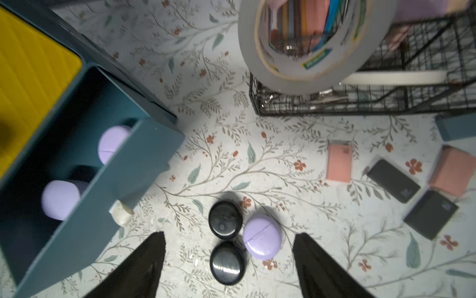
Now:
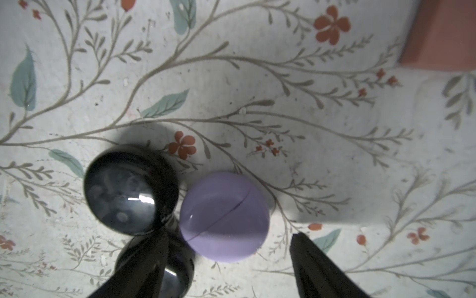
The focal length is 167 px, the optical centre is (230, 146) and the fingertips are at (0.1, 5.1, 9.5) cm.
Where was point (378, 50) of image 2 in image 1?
[317, 173]
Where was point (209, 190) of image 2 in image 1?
[256, 219]
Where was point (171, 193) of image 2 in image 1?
[240, 221]
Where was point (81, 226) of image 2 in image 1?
[192, 238]
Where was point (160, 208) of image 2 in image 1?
[237, 226]
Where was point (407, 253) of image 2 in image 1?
[363, 278]
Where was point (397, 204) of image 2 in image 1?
[346, 242]
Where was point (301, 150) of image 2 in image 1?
[294, 209]
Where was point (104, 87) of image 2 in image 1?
[221, 178]
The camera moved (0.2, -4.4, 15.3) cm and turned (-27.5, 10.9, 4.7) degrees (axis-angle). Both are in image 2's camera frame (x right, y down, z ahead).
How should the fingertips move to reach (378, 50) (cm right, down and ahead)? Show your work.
Match in image 1: (317, 173)
Lens distortion: small
Corrected for the turn = (317, 173) rotated by (27.5, -10.9, -4.7) degrees = (281, 86)
Shift in x = 281 - 378 = -97 px
Pixels from centre = 281 - 230 = 51 px
Depth = (focal length * move right - pixels from centre * move ahead) / shift = (167 * 0.2 - 51 * 15.3) / (-97) = (33.4 - 780.3) / (-97) = -746.9 / (-97) = 7.7 cm
Right of the camera ≈ 6.9 cm
Down from the camera ≈ -4.1 cm
Offset = (right, down, depth) - fingertips = (6.9, -4.1, 7.7) - (0.1, 5.1, 9.5) = (6.8, -9.2, -1.8) cm
If I closed now, would that point be between the fingertips? no
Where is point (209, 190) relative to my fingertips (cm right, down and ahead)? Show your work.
Match in image 1: (256, 219)
Lens distortion: small, but non-square pixels can throw off triangulation
Depth by eye ≈ 8.2 cm
Right of the camera ≈ -1.1 cm
Down from the camera ≈ 2.0 cm
Offset = (right, down, depth) - fingertips = (-1.1, 2.0, 8.2) - (0.1, 5.1, 9.5) = (-1.2, -3.1, -1.3) cm
If I closed now, would that point be between the fingertips? no
